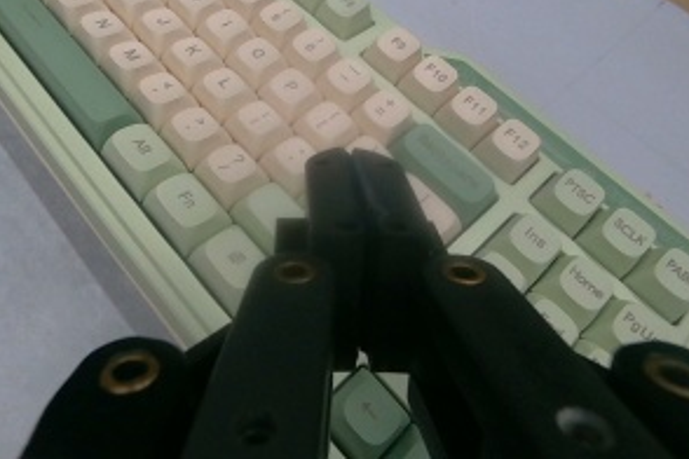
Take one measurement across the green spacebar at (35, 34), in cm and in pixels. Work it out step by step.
Physical span ≈ 1.7 cm
Edge pixels: (16, 51), (54, 19)
Span in the image = sqrt((54 - 16)^2 + (51 - 19)^2) = 50 px
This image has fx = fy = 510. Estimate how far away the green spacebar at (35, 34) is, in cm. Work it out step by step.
Distance from the camera = focal length * physical span / span in the image = 510 * 1.7 / 50 = 17.3 cm
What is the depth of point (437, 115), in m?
0.19
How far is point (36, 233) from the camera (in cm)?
16.5
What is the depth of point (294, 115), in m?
0.18
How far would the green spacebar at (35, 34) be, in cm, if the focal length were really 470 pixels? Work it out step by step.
Distance from the camera = focal length * physical span / span in the image = 470 * 1.7 / 50 = 16.0 cm
